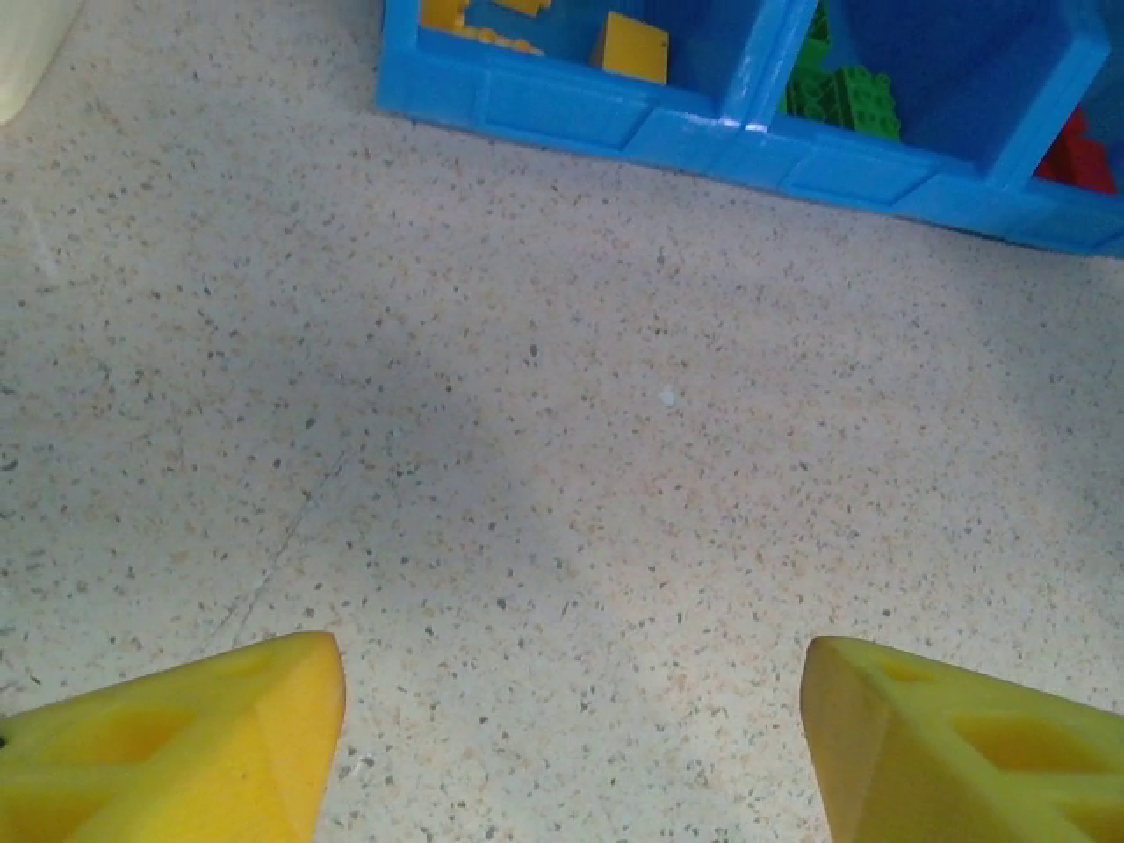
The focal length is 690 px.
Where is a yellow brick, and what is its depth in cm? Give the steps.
Location: (629, 48)
Opposite edges: (600, 37), (667, 60)
Size in pixels = sqrt((667 - 600)^2 + (60 - 37)^2) = 71 px
Real size ≈ 3.4 cm
Distance = focal length * real size / size in pixels = 690 * 3.4 / 71 = 33.0 cm
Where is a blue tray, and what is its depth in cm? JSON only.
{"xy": [989, 74], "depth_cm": 33.9}
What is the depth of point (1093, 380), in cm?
40.7
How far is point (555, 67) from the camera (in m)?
0.270
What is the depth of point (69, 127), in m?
0.259
